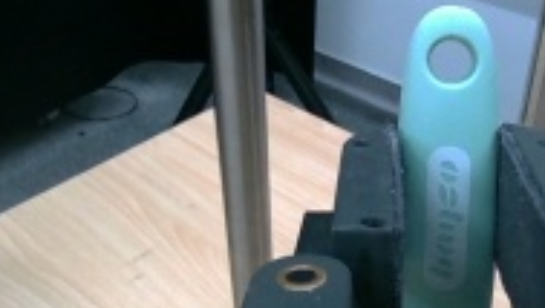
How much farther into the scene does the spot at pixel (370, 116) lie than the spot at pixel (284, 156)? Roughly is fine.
The spot at pixel (370, 116) sits 117 centimetres further back.
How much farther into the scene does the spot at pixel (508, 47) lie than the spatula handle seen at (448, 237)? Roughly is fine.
The spot at pixel (508, 47) sits 147 centimetres further back.
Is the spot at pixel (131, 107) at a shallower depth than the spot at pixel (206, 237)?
no
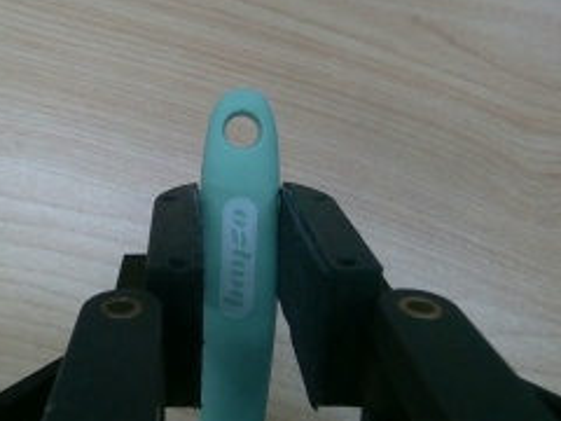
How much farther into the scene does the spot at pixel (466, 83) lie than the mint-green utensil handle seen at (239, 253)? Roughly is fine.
The spot at pixel (466, 83) sits 9 centimetres further back.
